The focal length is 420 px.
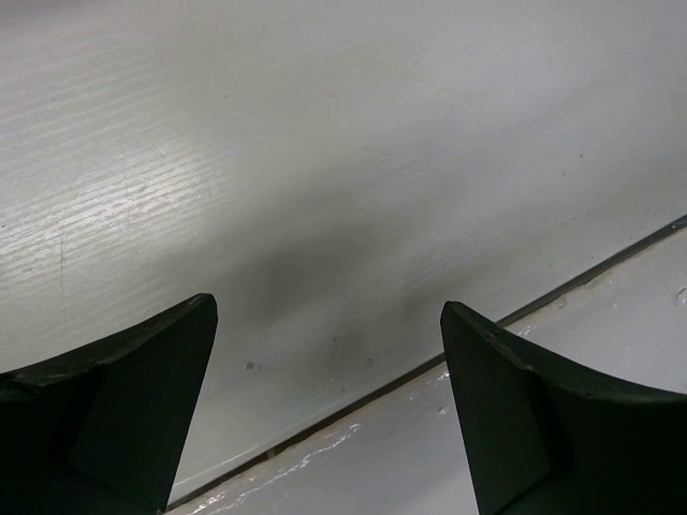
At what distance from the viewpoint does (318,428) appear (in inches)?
8.50

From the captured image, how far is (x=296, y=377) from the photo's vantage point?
211 mm

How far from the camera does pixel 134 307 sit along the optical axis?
0.187 m

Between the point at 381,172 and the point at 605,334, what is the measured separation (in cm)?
17.3

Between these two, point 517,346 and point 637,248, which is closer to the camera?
point 517,346

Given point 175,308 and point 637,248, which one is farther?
point 637,248

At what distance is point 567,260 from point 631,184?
63 millimetres

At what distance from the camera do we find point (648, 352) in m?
0.267

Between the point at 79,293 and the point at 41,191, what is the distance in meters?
0.045

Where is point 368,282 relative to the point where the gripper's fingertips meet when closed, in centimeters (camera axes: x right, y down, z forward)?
(1.9, -0.6, 6.5)

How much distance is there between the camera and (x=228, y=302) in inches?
7.79

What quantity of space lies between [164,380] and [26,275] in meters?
0.110

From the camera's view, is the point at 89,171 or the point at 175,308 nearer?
the point at 175,308

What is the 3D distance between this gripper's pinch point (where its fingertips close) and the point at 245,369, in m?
0.077

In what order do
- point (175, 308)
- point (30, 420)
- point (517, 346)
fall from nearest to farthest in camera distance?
point (30, 420) → point (517, 346) → point (175, 308)

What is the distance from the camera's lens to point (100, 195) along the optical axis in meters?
0.179

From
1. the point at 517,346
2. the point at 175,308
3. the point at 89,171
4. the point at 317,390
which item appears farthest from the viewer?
the point at 317,390

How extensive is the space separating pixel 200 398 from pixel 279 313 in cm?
5.5

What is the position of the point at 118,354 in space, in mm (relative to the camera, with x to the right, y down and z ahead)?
(-49, 20, 91)

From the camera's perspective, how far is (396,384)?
225 millimetres

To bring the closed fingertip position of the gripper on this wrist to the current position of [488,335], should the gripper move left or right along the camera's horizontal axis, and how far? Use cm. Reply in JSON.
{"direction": "right", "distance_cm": 4.3}

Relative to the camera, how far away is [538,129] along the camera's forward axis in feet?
0.756

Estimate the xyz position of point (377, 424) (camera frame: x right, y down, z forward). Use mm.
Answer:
(18, 86, 222)

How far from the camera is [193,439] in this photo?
0.658 feet

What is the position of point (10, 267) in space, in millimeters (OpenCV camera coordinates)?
(-138, 3, 173)

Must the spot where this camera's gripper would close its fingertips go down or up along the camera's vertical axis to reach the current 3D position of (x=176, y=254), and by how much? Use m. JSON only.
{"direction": "up", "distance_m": 0.020}

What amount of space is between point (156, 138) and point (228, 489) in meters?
0.169
